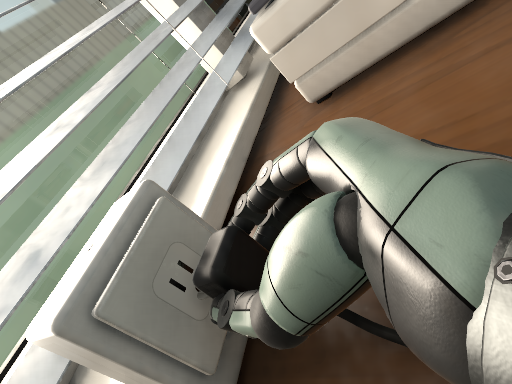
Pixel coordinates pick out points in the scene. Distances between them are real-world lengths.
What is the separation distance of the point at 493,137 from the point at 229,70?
0.380m

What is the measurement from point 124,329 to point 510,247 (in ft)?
0.584

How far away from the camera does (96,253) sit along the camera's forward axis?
0.626 feet

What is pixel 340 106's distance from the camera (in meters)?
0.378

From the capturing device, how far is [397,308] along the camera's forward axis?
6.9 cm

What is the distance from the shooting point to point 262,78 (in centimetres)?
57.4

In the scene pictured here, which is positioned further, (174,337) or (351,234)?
(174,337)

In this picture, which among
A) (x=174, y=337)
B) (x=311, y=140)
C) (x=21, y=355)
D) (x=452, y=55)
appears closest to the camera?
(x=311, y=140)

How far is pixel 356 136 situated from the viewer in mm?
106

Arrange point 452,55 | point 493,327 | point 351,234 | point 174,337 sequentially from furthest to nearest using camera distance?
point 452,55
point 174,337
point 351,234
point 493,327

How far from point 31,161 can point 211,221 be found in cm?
17.7

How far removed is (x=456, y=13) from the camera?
328 mm

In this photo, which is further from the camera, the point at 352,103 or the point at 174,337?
the point at 352,103

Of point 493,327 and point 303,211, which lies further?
point 303,211

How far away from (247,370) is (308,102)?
34.0 centimetres

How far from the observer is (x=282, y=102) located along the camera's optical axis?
1.736ft

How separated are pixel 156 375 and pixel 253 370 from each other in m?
0.066

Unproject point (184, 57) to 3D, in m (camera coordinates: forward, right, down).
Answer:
(0.473, -0.101, -0.191)

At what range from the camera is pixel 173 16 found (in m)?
0.483

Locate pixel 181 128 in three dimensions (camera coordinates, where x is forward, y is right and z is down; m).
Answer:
(0.415, -0.093, -0.079)

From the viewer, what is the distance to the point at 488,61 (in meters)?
0.252

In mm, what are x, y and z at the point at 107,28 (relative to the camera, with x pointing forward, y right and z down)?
(2737, -1217, -1340)

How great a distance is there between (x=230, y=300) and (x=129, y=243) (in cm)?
9.0
